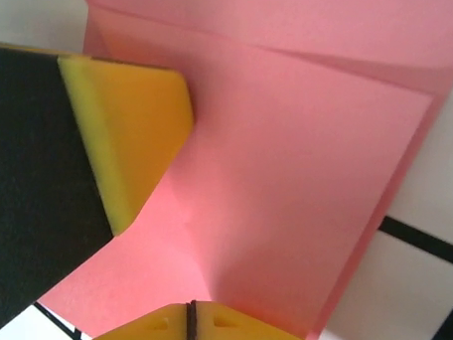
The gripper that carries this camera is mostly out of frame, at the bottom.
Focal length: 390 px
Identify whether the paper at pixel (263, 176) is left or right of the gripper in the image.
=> right
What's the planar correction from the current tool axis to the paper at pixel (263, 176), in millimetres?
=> right 18 mm, up 30 mm
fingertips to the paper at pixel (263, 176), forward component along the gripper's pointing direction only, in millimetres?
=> 20 mm
